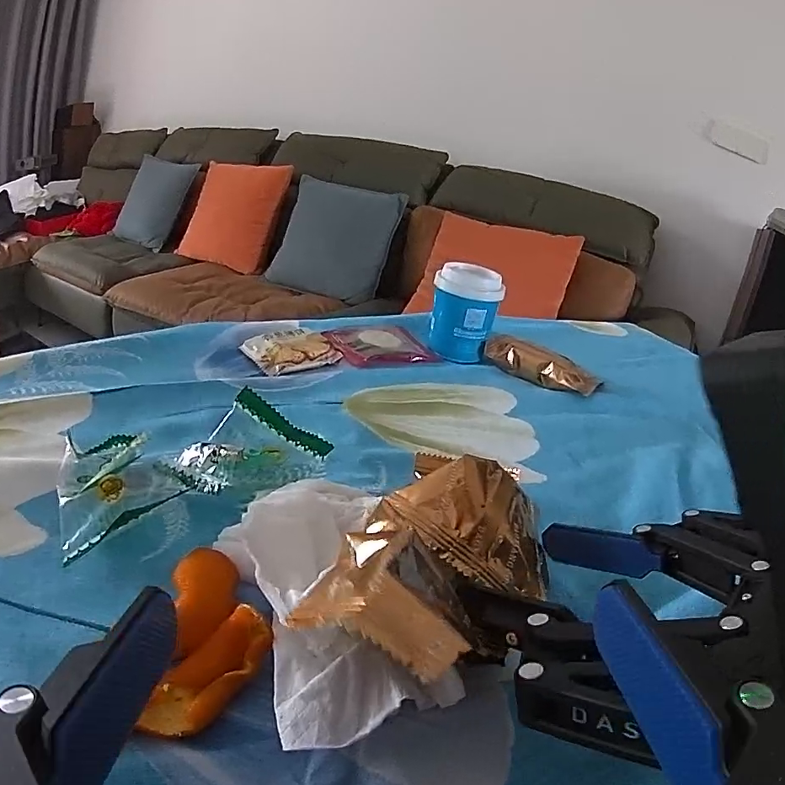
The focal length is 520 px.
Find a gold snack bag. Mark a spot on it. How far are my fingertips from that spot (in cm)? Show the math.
Where the fingertips would meet: pixel (385, 577), depth ~ 13.1 cm
Gold snack bag: pixel (541, 366), depth ~ 41.8 cm
Ahead = object depth - fingertip depth = 41.8 - 13.1 = 28.7 cm
Right of the fingertips ~ 13.0 cm
Down from the fingertips ~ -9.8 cm
Straight-line distance = sqrt(ahead**2 + right**2 + down**2) = sqrt(28.7**2 + 13.0**2 + (-9.8)**2) = 33.0 cm
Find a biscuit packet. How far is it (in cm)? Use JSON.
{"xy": [290, 347], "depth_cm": 37.3}
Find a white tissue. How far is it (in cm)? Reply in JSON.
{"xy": [330, 640], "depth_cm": 15.3}
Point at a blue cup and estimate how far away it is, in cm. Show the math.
Position in the image: (467, 313)
Edges: (431, 308), (495, 318)
Apparent size = sqrt((495 - 431)**2 + (318 - 308)**2) = 65 px
Physical size ~ 5.4 cm
Distance from the camera = focal length * physical size / apparent size = 520 * 5.4 / 65 = 43.2 cm
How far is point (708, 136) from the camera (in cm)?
124.5
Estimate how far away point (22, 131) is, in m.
2.453
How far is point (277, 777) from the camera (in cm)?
13.2
